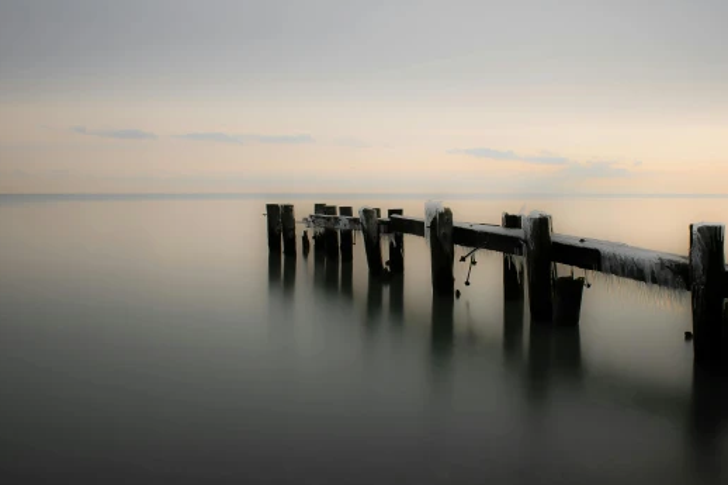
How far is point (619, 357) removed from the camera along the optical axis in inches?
337

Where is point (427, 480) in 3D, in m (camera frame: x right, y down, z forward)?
(0.45, 1.64, 4.81)

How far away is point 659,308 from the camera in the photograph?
11.8 m

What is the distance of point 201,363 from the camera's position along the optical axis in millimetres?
8771

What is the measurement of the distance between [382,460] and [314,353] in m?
4.11

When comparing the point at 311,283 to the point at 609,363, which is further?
the point at 311,283

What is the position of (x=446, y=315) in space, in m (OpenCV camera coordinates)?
(1.37, 1.21, 11.35)

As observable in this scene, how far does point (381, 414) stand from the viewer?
647cm

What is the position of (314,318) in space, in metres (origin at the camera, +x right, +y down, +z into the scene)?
(-0.82, 1.28, 11.84)

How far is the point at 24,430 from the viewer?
6.27m

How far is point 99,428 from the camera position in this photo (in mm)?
6209

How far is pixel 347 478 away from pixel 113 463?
1.79m

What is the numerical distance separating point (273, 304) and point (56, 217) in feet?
147

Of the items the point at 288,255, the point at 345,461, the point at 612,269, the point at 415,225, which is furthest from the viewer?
the point at 288,255

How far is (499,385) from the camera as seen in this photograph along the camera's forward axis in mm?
7289

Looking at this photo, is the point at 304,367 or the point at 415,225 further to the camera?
the point at 415,225

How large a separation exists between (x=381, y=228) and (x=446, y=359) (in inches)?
261

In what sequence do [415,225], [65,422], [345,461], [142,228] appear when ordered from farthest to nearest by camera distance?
[142,228]
[415,225]
[65,422]
[345,461]

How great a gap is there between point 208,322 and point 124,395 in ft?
14.3

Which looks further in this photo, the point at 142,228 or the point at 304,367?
the point at 142,228

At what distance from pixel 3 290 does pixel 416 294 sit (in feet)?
30.1

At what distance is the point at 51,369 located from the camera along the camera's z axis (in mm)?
8673

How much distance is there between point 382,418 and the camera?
6.34 meters
